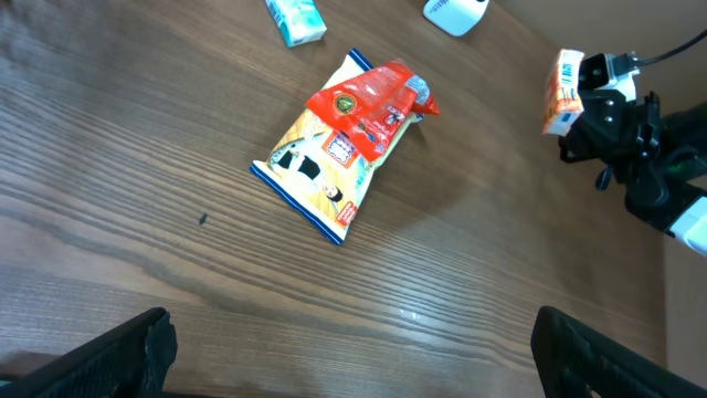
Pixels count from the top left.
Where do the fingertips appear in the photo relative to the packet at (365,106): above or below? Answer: below
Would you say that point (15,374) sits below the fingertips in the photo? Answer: yes
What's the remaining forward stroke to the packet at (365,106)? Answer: 14.5 in
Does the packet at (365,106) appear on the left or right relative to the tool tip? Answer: right
